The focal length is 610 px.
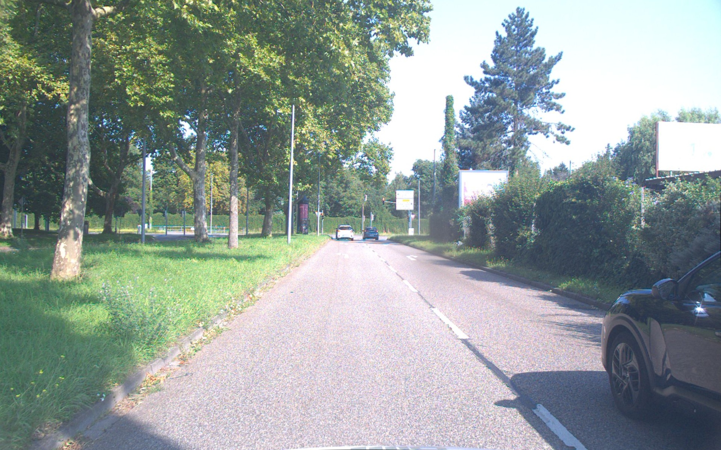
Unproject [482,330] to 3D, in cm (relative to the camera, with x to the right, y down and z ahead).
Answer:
(175, 157, 916)

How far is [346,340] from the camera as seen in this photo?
8123 millimetres

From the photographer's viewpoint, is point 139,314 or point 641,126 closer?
point 139,314

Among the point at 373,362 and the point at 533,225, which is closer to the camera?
the point at 373,362

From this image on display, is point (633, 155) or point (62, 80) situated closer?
point (62, 80)

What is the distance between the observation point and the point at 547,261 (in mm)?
18302

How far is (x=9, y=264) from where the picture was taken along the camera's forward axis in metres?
14.0

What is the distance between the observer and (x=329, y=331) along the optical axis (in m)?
8.84

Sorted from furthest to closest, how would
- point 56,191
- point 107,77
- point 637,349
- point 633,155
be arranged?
point 56,191 > point 633,155 > point 107,77 > point 637,349

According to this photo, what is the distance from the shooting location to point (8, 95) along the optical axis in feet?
105

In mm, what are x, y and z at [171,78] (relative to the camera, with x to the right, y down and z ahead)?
(-7233, -5046, 22519)

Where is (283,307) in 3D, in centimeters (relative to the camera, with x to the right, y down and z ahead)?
(-151, 151, 1107)

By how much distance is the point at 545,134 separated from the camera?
5109 cm

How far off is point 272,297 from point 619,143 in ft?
152

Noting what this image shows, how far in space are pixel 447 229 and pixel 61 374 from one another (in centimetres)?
4416

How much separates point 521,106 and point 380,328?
44.7 metres

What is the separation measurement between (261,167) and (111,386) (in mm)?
40757

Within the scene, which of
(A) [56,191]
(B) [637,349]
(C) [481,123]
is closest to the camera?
(B) [637,349]

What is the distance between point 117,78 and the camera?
25.3 m

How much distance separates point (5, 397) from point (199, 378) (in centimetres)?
209

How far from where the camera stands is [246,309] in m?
10.6

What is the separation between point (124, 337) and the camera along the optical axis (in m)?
6.25

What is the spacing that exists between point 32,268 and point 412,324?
28.5 feet
